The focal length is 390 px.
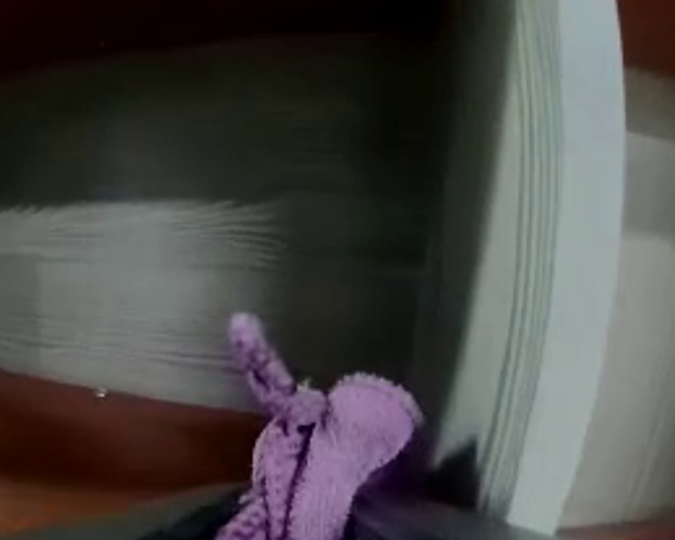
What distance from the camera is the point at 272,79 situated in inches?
7.53

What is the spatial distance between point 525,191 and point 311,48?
158 mm

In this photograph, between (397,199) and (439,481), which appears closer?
(439,481)

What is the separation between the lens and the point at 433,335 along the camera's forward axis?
0.503 feet

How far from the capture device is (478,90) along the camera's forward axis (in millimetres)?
108

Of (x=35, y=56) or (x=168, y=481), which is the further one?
(x=35, y=56)

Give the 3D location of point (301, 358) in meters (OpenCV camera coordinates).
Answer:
(-0.019, 0.047, 0.203)

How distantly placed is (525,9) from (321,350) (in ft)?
0.56

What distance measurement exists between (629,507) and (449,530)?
8.86 inches

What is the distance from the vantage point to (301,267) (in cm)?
20.0

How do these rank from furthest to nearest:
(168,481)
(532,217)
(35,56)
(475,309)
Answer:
1. (35,56)
2. (168,481)
3. (475,309)
4. (532,217)

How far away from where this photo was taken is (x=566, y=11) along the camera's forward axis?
0.06 meters

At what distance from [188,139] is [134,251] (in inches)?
2.75

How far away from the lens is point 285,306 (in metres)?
0.20

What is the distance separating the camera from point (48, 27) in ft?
0.50

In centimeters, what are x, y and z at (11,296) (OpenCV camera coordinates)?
(-21.7, 1.6, 21.3)

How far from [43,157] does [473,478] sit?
274mm

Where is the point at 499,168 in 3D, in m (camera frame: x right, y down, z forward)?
(0.039, -0.024, 0.090)

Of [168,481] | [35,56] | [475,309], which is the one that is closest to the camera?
[475,309]

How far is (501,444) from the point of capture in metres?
0.07

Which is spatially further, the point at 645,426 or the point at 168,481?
the point at 645,426

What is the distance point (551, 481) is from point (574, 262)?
40 millimetres

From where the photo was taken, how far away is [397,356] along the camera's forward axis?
200 millimetres
